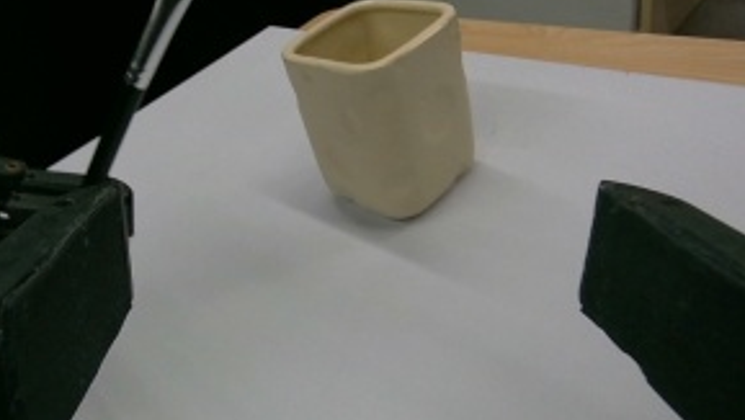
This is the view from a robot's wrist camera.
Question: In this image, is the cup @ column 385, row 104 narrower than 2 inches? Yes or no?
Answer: No

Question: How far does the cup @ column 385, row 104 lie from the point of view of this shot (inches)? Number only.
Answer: 11.2

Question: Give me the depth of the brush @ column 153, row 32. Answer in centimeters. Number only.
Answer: 16.3

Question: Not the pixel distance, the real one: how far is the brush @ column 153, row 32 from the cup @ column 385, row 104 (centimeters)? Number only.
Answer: 14.8

